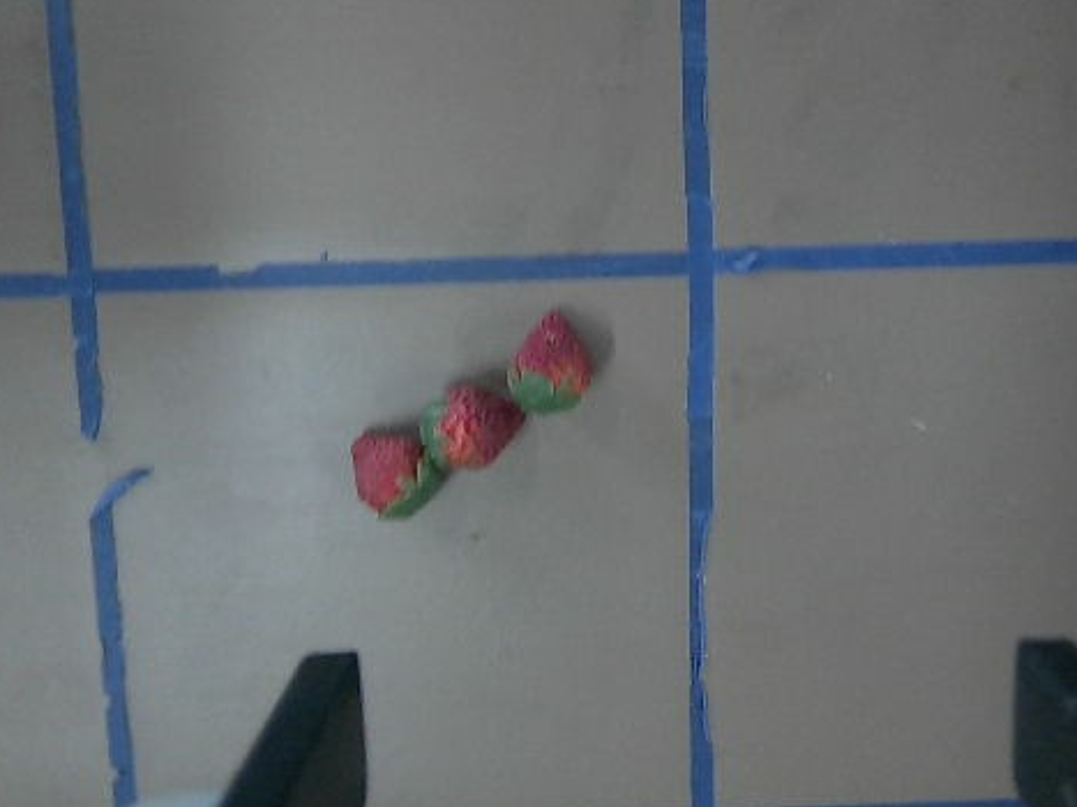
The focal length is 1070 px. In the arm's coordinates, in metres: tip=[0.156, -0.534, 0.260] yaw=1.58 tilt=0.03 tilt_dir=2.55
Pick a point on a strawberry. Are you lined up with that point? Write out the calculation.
Strawberry: at (554, 365)
Spot straight below the gripper: (625, 375)
Error right in the image ~ -0.028 m
Error up in the image ~ 0.008 m
Image right, in the arm's axes = (cos(yaw), sin(yaw)) = (cos(1.58), sin(1.58)) = (-0.009, 1.000)
Image up, in the arm's axes = (-sin(yaw), cos(yaw)) = (-1.000, -0.009)
Move = error right * image right + error up * image up = -0.028 * (-0.009, 1.000) + 0.008 * (-1.000, -0.009) = (-0.008, -0.028) m
Goal = tip + move = (0.156, -0.534) + (-0.008, -0.028) = (0.148, -0.562) m
Distance to move = sqrt((-0.008)**2 + (-0.028)**2) = 0.029 m
Lined up (within 0.02 m)? 0.029 >= 0.02, so no
